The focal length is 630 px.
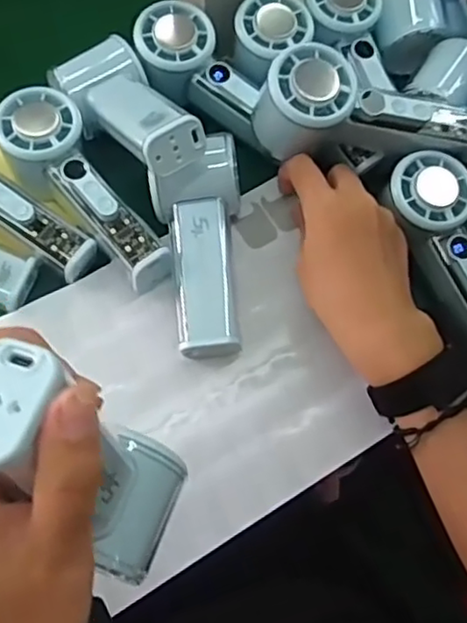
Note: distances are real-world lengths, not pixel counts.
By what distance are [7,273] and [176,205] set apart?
0.397 ft

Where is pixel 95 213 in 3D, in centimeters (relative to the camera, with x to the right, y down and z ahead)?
(-9.2, -6.4, 40.5)

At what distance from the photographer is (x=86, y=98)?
1.424ft

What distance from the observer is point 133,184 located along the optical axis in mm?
433

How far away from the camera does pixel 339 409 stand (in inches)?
16.05

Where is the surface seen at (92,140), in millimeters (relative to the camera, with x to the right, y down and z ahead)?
(-105, -126, 457)

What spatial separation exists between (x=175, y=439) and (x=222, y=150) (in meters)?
0.191

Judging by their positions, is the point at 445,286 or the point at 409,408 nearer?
the point at 409,408

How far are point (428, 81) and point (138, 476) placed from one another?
0.364 m

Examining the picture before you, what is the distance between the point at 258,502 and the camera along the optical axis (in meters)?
0.390

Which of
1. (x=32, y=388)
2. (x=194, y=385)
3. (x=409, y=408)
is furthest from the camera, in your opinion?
(x=194, y=385)

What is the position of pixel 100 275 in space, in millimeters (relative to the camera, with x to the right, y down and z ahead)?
(-93, -24, 426)

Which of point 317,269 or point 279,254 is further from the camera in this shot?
point 279,254

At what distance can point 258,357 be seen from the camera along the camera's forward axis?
0.420 metres

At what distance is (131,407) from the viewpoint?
1.305 ft

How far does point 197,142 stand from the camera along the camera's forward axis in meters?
0.387

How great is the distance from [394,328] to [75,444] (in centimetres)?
23.0

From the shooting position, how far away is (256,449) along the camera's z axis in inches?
15.79

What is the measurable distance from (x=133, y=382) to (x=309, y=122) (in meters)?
0.199

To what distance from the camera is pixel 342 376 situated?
41.0cm

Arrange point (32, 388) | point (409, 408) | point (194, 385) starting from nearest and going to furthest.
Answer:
point (32, 388) < point (409, 408) < point (194, 385)

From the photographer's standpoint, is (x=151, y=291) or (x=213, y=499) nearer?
(x=213, y=499)

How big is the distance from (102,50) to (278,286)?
210 millimetres
